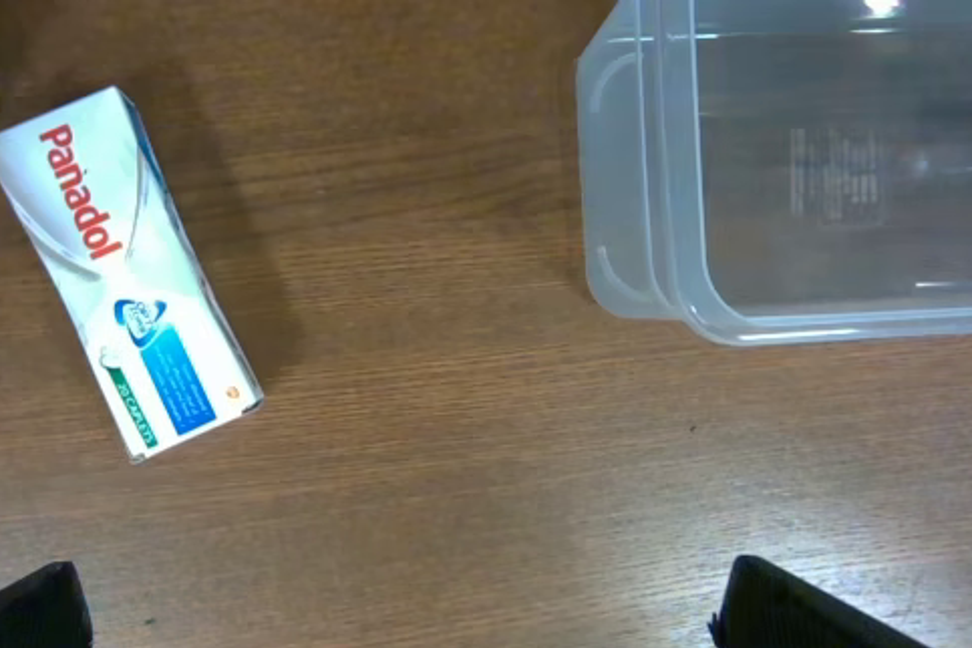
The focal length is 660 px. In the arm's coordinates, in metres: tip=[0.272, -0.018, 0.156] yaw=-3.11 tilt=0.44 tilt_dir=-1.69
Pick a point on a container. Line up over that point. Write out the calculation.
Container: at (818, 133)
Where the gripper would land: (379, 439)
Offset right in the image ~ 0.185 m
Offset up in the image ~ 0.130 m
Image right, in the arm's axes = (cos(yaw), sin(yaw)) = (cos(-3.11), sin(-3.11)) = (-1.000, -0.032)
Image up, in the arm's axes = (-sin(yaw), cos(yaw)) = (0.032, -1.000)
Move = offset right * image right + offset up * image up = 0.185 * (-1.000, -0.032) + 0.130 * (0.032, -1.000) = (-0.181, -0.136) m
New position = tip + move = (0.272, -0.018) + (-0.181, -0.136) = (0.091, -0.154) m
Length of the move = sqrt((-0.181)**2 + (-0.136)**2) = 0.226 m
Lined up already (within 0.02 m)? 0.226 >= 0.02, so no
